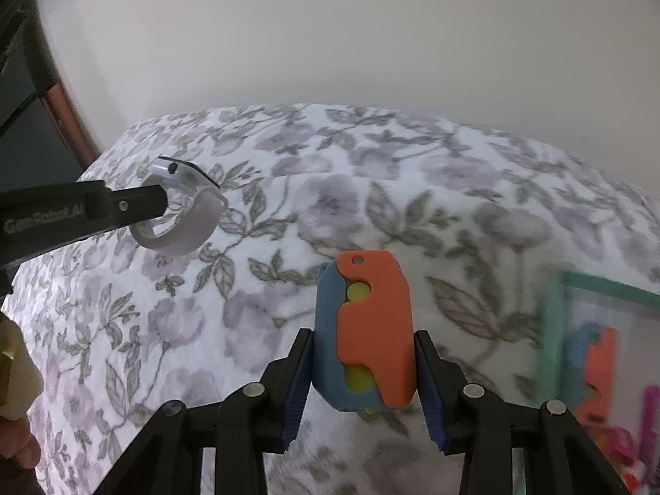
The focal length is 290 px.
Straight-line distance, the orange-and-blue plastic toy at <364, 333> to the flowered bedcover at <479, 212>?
6.7 in
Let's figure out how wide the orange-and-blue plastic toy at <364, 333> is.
1.6 in
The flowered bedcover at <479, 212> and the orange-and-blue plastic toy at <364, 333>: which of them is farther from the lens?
the flowered bedcover
